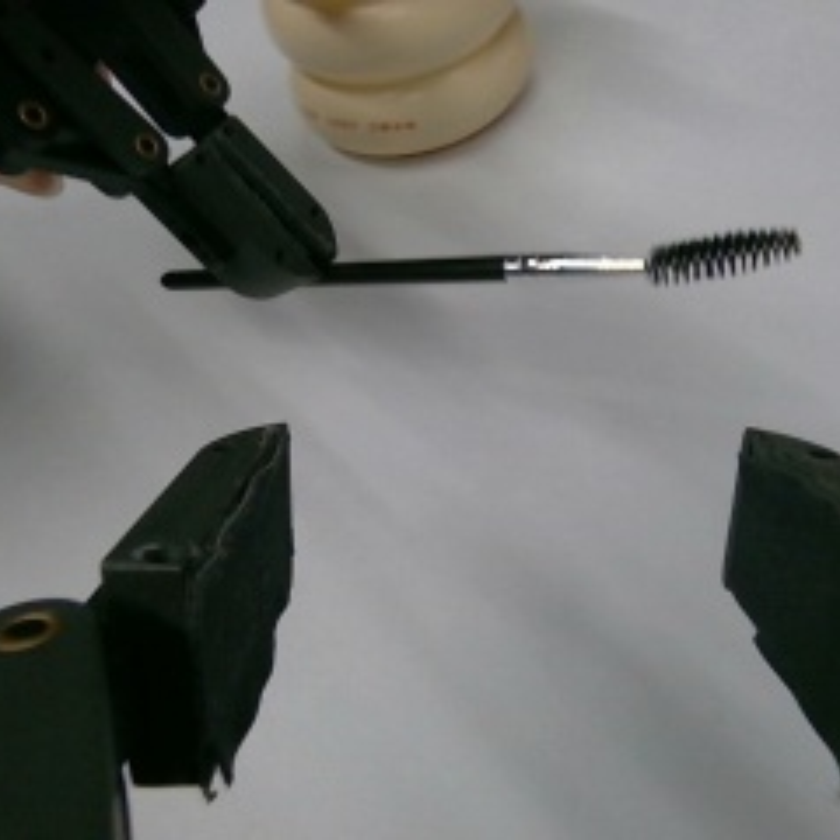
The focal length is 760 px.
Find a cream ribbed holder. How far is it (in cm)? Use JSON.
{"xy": [407, 64], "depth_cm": 27.5}
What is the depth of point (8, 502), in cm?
25.5
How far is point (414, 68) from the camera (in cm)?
27.6
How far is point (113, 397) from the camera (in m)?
0.272
